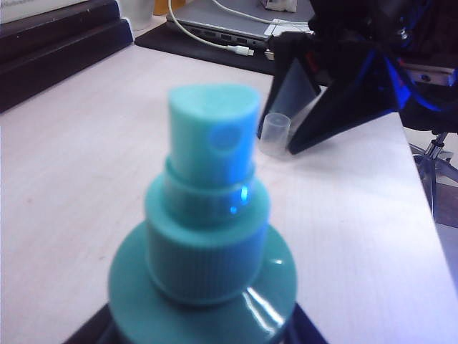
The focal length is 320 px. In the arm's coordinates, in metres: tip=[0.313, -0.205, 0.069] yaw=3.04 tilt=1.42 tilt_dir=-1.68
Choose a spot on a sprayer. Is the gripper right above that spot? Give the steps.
Sprayer: pixel (203, 287)
Spot straight below the gripper: (203, 303)
Error right in the image ≈ 0.001 m
Error up in the image ≈ -0.013 m, ignoring height (the point only appears above the landing spot because of the viewpoint)
Image right, in the arm's axes = (cos(yaw), sin(yaw)) = (cos(3.04), sin(3.04)) = (-0.995, 0.101)
Image up, in the arm's axes = (-sin(yaw), cos(yaw)) = (-0.101, -0.995)
Move = error right × image right + error up × image up = 0.001 × (-0.995, 0.101) + (-0.013) × (-0.101, -0.995) = (0.000, 0.013) m
Target = tip + move = (0.313, -0.205) + (0.000, 0.013) = (0.313, -0.192) m
Length of the move = √(0.000² + 0.013²) = 0.013 m
Lined up (within 0.02 m)? 0.013 < 0.02, so yes
